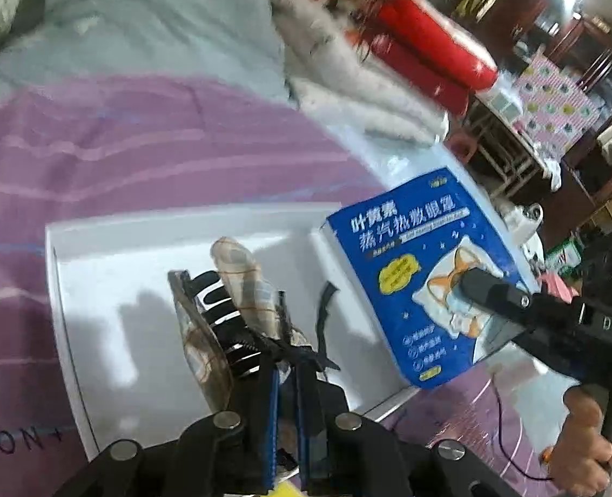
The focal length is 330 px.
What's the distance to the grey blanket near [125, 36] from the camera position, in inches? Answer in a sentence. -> In this image, the depth of the grey blanket near [125, 36] is roughly 15.2 in.
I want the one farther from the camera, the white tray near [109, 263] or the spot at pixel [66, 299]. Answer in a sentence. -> Comparing how far the white tray near [109, 263] and the spot at pixel [66, 299] are from the camera, the farther is the white tray near [109, 263].
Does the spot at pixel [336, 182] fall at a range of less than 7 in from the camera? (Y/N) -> N
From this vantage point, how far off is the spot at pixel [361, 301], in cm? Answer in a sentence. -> The distance from the camera to the spot at pixel [361, 301] is 31.6 cm.
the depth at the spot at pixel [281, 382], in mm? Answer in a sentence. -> From where the picture was taken, the spot at pixel [281, 382] is about 100 mm away.
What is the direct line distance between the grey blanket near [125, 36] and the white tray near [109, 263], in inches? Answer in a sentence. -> The segment joining the grey blanket near [125, 36] and the white tray near [109, 263] has a length of 16.3 in.
